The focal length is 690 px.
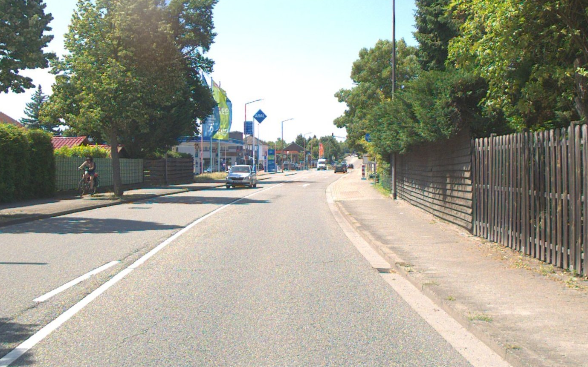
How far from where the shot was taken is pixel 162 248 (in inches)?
476

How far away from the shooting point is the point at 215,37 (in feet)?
199

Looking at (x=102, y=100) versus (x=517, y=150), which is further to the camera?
(x=102, y=100)

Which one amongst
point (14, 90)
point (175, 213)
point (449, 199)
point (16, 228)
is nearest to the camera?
point (16, 228)

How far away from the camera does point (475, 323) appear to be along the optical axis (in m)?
6.52

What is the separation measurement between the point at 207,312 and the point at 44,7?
1236cm

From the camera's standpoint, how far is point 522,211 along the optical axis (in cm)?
1108

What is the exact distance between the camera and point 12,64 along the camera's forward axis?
16.7 metres

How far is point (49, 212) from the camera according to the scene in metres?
19.4

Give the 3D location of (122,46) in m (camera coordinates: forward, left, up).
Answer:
(28.15, 7.10, 5.40)

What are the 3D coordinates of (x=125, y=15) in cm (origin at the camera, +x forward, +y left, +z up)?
(2702, 670, 635)

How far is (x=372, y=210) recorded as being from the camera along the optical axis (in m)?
22.1

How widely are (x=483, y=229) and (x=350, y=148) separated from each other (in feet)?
121

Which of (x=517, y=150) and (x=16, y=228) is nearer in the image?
(x=517, y=150)

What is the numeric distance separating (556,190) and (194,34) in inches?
2003

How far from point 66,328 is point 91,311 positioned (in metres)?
0.77

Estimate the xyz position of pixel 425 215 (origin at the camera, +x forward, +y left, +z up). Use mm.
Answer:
(19203, -3630, -832)

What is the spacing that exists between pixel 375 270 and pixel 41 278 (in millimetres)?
4597

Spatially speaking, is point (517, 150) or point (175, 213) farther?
point (175, 213)

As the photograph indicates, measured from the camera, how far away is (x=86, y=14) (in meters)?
27.5

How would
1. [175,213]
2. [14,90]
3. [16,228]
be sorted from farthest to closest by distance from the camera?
[175,213], [14,90], [16,228]

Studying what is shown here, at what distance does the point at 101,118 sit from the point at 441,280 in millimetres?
21224

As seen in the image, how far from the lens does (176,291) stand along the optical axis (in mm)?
8039
